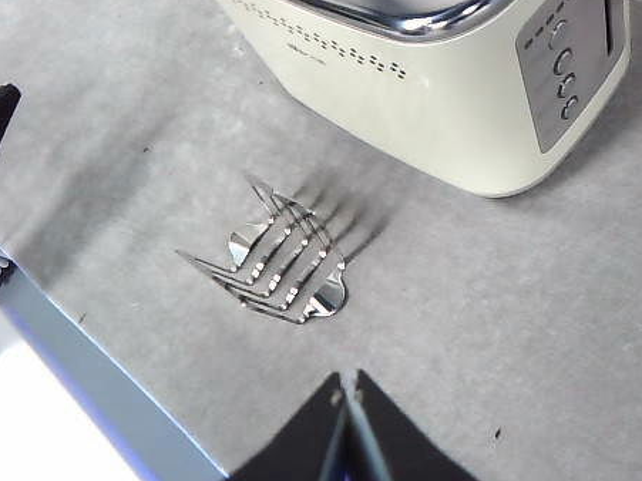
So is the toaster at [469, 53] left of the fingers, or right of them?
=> Right
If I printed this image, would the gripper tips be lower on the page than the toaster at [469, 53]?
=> Yes
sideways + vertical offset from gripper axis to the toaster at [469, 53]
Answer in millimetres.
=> Right 53 mm; up 56 mm
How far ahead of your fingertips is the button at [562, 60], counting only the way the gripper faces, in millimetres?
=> 234 mm
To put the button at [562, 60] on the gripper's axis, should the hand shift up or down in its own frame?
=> Up
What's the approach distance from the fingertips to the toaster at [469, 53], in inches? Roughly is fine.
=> 8 in
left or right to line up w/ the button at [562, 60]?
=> Right
